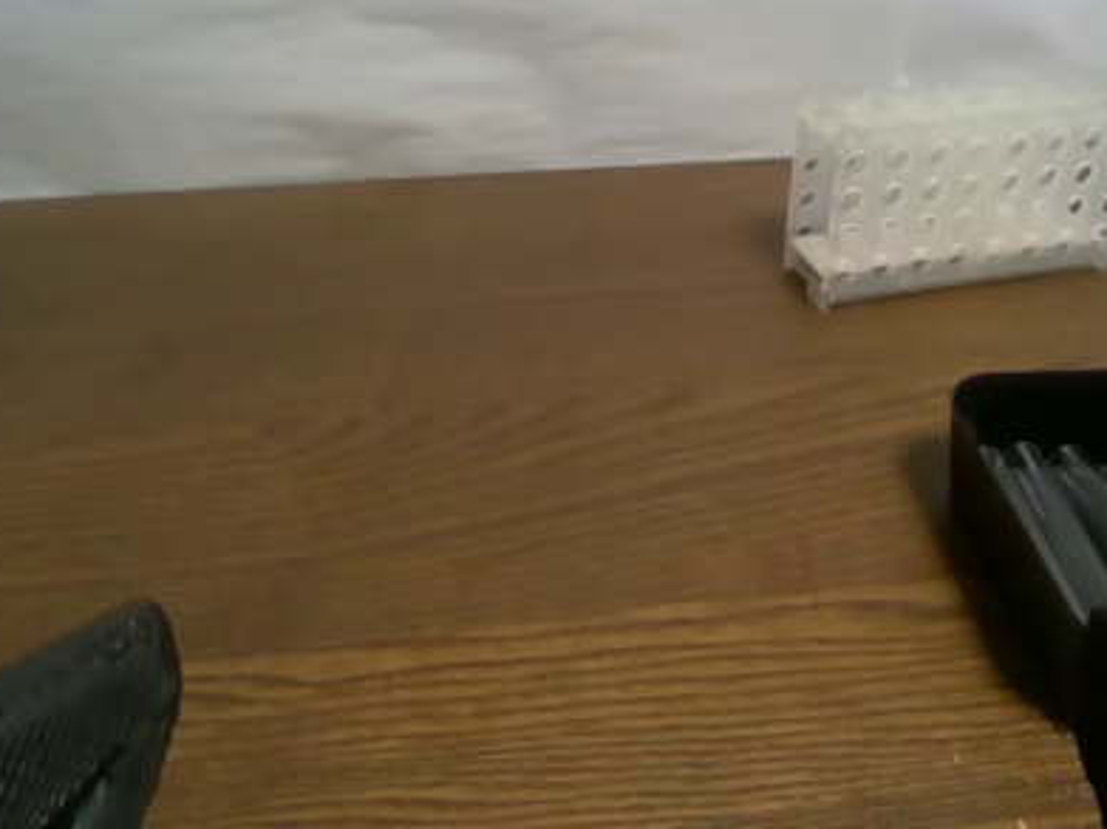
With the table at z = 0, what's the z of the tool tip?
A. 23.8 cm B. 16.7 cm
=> B
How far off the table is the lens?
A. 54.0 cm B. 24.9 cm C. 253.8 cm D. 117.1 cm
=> B
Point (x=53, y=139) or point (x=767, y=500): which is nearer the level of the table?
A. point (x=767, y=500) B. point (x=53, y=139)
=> A
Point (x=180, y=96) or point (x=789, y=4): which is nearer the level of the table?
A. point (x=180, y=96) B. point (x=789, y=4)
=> A
